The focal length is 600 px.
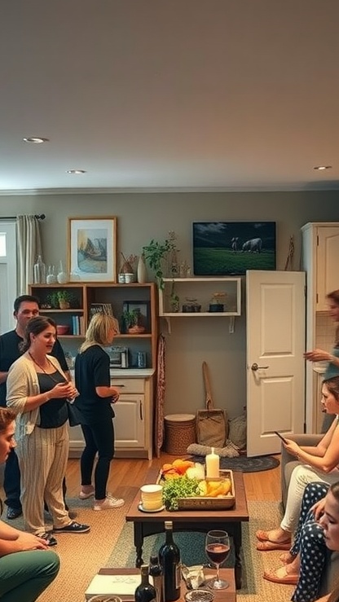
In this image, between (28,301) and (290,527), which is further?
(28,301)

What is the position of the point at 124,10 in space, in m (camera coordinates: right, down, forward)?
(-0.16, -1.06, 2.28)

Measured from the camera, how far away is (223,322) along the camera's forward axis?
20.1 ft

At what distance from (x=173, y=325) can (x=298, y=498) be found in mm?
3050

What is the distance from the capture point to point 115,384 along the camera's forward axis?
560cm

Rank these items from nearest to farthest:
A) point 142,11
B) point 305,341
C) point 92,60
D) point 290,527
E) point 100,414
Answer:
point 142,11 < point 92,60 < point 290,527 < point 100,414 < point 305,341

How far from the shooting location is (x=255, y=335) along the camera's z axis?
564 cm

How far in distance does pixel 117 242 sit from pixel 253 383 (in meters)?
1.97

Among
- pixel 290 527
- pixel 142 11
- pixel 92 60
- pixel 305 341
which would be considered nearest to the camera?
pixel 142 11

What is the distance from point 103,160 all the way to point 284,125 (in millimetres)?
1598

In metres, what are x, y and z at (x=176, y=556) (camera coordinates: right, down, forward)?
(0.03, 0.99, 2.27)

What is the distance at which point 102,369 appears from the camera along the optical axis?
4055mm

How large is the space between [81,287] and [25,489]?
8.86ft

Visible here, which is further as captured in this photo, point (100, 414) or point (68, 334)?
point (68, 334)

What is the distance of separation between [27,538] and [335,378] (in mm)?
1794

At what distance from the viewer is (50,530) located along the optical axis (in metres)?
3.85

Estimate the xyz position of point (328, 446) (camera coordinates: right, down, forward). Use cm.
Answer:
(87, 80, 323)

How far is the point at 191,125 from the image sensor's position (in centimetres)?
376

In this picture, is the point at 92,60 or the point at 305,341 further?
the point at 305,341

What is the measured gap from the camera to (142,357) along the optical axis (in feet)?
19.6

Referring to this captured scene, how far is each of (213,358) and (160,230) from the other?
4.62 feet

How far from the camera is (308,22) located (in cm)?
236

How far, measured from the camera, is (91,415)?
410 cm
